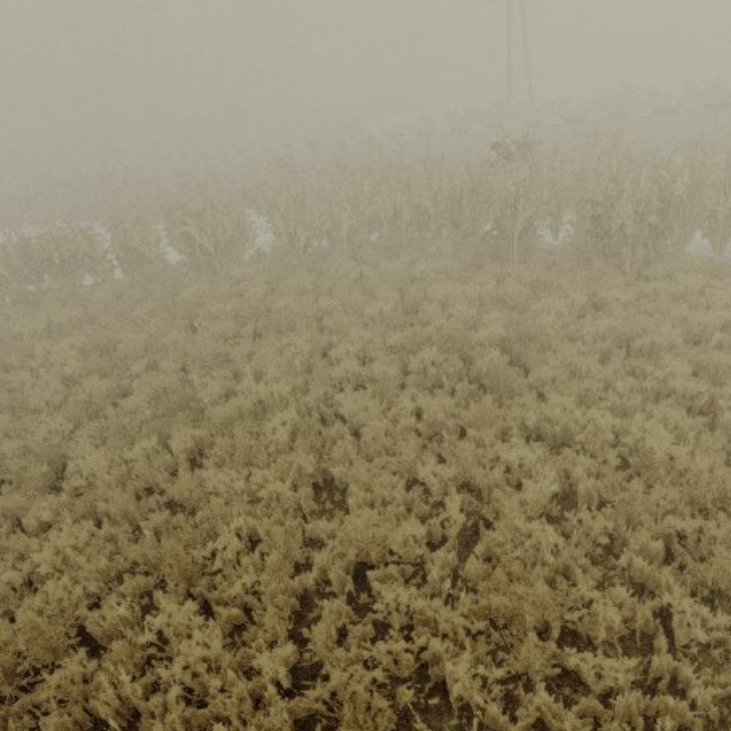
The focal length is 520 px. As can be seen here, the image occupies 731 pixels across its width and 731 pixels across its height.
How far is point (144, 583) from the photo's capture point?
17.2 ft

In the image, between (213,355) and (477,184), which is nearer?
(213,355)

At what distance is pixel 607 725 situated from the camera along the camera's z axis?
3.67m

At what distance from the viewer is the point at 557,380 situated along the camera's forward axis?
7.44 meters

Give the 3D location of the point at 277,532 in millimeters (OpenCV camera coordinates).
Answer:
(-969, 1874, 5631)

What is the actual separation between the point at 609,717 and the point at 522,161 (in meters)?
16.4

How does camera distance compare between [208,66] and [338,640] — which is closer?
[338,640]

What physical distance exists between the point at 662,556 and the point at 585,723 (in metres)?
1.91

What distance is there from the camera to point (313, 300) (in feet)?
39.4

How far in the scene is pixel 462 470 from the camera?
20.8 feet

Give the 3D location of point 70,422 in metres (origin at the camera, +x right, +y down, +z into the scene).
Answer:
(-4.98, 1.00, 8.81)

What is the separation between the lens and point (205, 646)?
179 inches

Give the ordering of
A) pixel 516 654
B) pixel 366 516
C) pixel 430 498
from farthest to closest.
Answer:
pixel 430 498
pixel 366 516
pixel 516 654

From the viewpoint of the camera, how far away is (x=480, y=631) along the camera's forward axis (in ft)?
15.3

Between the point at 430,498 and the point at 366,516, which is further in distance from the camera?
the point at 430,498

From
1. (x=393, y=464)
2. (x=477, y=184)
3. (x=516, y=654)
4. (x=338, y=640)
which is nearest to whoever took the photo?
(x=516, y=654)

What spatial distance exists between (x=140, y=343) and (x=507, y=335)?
734 centimetres

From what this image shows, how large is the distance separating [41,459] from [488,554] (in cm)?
686

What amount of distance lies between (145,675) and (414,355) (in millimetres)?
6048
